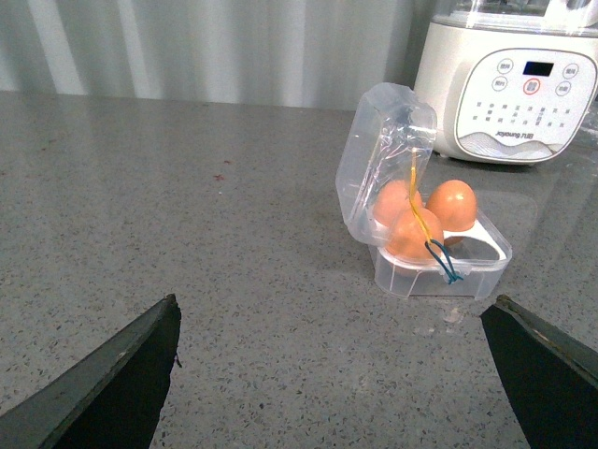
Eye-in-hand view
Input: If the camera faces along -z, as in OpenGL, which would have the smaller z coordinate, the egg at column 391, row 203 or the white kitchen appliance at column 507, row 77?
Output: The white kitchen appliance
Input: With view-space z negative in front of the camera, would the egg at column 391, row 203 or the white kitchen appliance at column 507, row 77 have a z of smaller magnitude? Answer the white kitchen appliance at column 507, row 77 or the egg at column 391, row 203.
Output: The egg
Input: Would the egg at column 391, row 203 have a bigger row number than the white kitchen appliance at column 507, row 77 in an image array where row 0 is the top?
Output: Yes
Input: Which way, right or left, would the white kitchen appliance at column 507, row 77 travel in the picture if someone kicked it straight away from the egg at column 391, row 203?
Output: Right
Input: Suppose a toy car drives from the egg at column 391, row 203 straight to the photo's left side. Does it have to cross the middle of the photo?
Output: Yes
